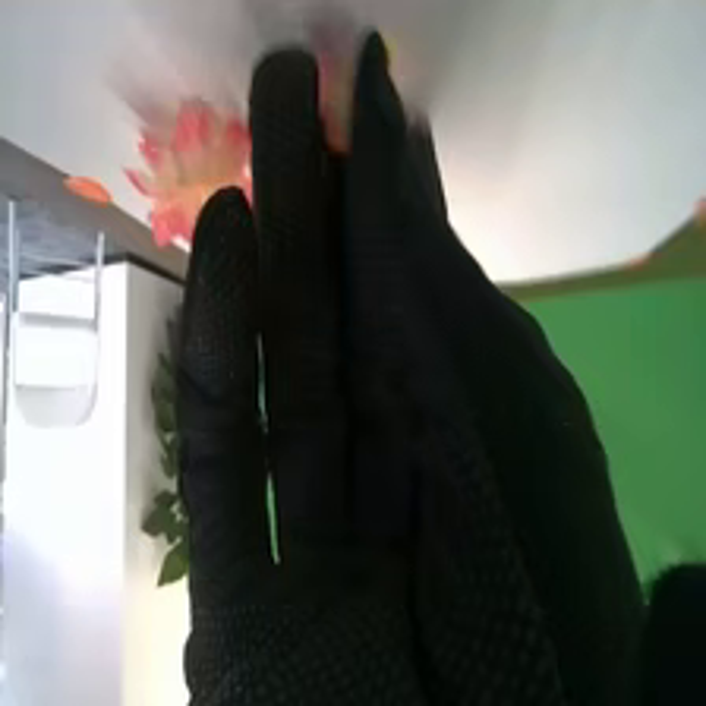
Can you tell how far point (92, 445) is from the camera, in meters? No need to be exact.

2.5

What's the distance from my viewpoint to point (156, 490), in meters? No need to be exact.

2.7

Point (61, 288) — depth, in meters? No need to be exact.

2.5

Ranking point (477, 237) and the red-pink flower at (193, 165) by distance from the camera, which comes out farther?

point (477, 237)

How far off is point (638, 518) from whoever took this picture, in meters? No need to be exact.

0.3

Find the depth of point (70, 669). Measure in meters. No need to be exact.

2.4

From the camera, how far is point (663, 408), in meters? No need to be exact.

0.3

